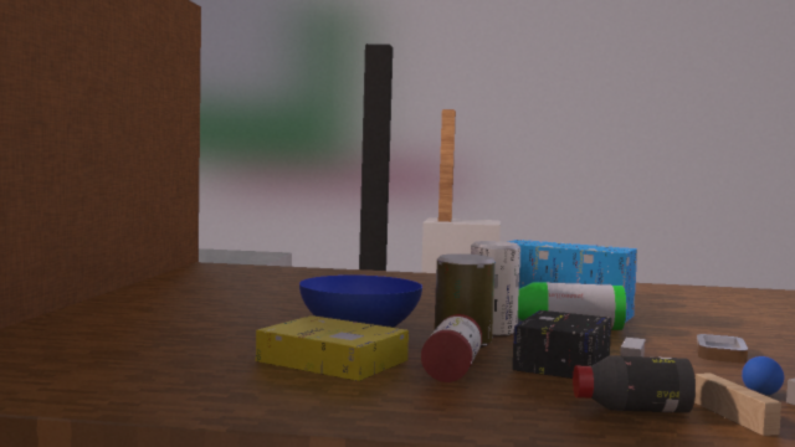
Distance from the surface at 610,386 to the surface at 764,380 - 187 millimetres
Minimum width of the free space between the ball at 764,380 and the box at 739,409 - 54 millimetres
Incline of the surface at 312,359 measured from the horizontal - 90 degrees
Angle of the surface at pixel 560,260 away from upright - 0 degrees
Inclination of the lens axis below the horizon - 5 degrees
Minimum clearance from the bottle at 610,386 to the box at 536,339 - 72 millimetres
